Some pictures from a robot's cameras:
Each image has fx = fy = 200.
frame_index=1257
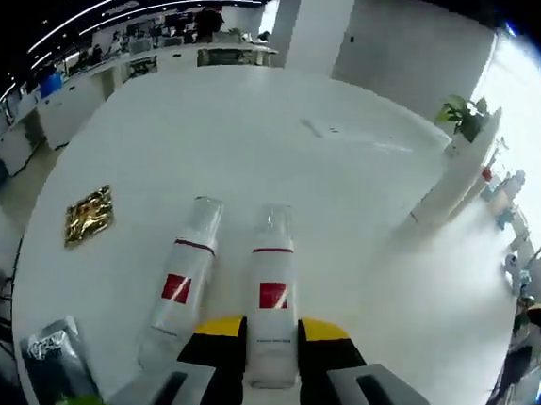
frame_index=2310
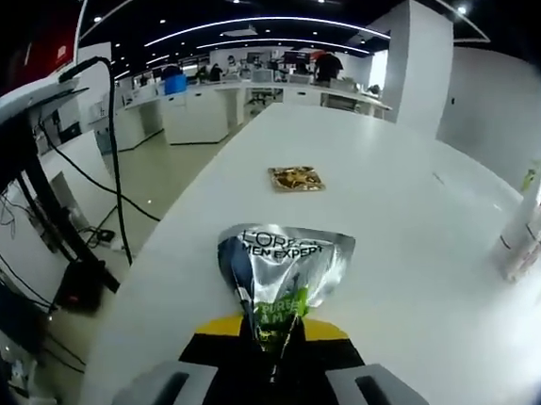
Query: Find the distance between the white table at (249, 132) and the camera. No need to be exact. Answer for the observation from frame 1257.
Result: 280 millimetres.
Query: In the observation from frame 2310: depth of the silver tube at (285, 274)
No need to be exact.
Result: Around 115 millimetres.
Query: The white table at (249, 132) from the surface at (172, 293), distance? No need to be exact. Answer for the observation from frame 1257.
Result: Just about 240 millimetres.
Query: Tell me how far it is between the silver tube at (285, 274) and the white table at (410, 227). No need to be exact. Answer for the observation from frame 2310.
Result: Just about 178 millimetres.
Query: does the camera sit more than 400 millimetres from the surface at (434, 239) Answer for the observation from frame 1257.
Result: Nope
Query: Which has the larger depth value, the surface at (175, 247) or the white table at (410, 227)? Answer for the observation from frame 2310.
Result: That would be the white table at (410, 227).
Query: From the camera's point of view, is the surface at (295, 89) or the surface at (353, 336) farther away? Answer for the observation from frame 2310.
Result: My answer is the surface at (295, 89).
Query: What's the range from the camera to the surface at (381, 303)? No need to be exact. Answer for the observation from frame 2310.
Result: Maybe 124 millimetres.
